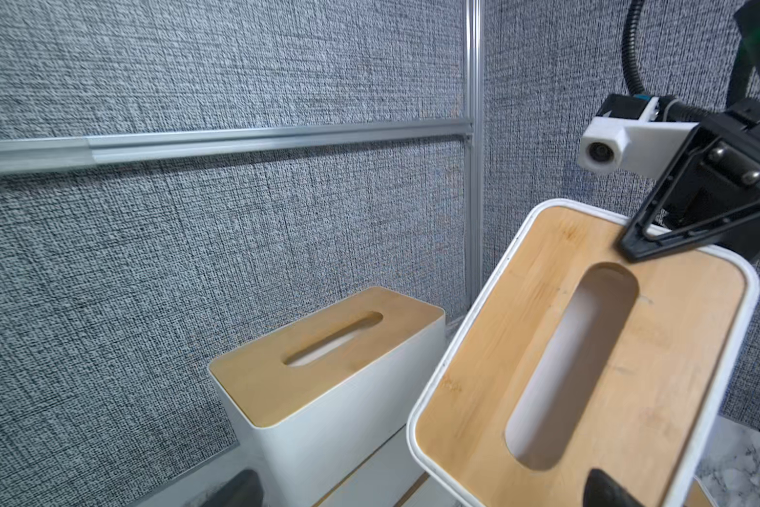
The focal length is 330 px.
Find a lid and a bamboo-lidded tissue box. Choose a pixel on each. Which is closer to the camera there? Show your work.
Lid: pixel (279, 371), depth: about 28.0 cm
Bamboo-lidded tissue box: pixel (581, 375), depth: about 19.4 cm
Compare the depths: 19.4 < 28.0
Answer: bamboo-lidded tissue box
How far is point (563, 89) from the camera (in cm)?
65.4
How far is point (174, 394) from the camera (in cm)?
54.4
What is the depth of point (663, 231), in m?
0.190
